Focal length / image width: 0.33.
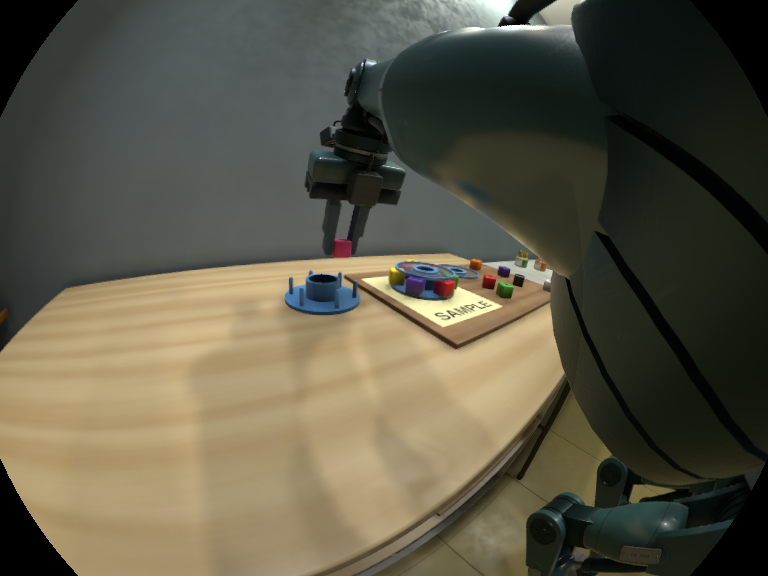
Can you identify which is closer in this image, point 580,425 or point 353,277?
point 353,277

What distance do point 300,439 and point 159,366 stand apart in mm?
153

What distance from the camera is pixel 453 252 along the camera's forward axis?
0.865 m

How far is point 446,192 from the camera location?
75.2cm

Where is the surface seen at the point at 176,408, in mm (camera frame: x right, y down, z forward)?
(-150, 87, 124)

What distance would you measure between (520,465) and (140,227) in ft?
4.797

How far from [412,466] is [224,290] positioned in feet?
1.153

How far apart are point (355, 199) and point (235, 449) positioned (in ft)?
0.810

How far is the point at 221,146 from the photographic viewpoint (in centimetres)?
36.9

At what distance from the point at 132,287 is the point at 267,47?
1.791 ft

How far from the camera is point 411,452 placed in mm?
134

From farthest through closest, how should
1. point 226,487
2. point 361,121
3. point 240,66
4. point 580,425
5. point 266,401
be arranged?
point 580,425, point 240,66, point 361,121, point 266,401, point 226,487

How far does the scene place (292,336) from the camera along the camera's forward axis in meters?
0.248

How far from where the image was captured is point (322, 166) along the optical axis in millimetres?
237

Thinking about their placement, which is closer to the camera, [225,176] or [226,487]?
[226,487]

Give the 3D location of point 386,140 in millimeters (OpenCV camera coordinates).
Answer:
(1, -86, 130)

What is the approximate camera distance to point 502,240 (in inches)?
41.35

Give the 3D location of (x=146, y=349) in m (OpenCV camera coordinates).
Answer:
(-0.238, 0.062, 0.169)

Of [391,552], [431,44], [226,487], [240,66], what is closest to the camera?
[431,44]

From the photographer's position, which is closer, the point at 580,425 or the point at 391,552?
the point at 391,552

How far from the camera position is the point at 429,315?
31.6 cm

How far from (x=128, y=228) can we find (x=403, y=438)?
573 mm

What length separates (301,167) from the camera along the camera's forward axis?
483 millimetres
